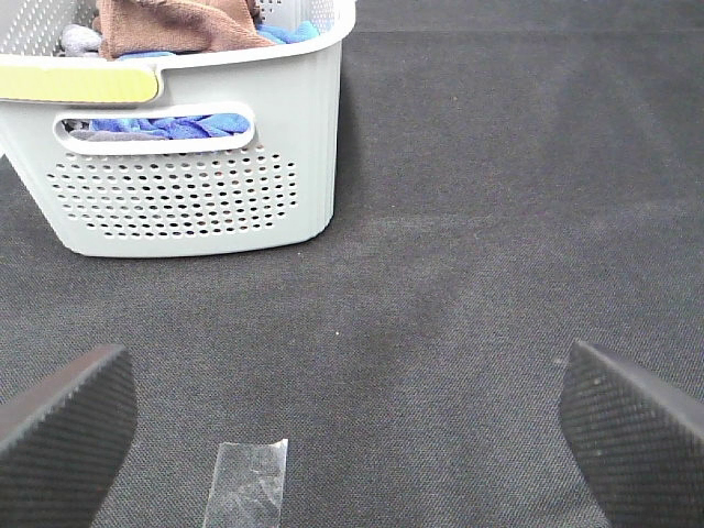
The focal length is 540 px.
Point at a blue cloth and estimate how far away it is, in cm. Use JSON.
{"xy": [165, 125], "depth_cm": 42.2}
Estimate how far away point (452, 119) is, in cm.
56.9
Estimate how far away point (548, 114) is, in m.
0.576
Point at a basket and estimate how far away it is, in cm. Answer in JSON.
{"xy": [188, 188], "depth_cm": 37.8}
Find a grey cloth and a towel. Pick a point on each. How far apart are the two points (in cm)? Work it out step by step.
Grey cloth: pixel (78, 41), depth ≈ 48.9 cm
Towel: pixel (182, 25), depth ≈ 45.4 cm
Difference in the image plane ≈ 10.3 cm
Depth difference = 48.9 - 45.4 = 3.5 cm
Distance = sqrt(difference in the image plane^2 + depth difference^2) = sqrt(10.3^2 + 3.5^2) = 10.9 cm
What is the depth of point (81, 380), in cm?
9.8
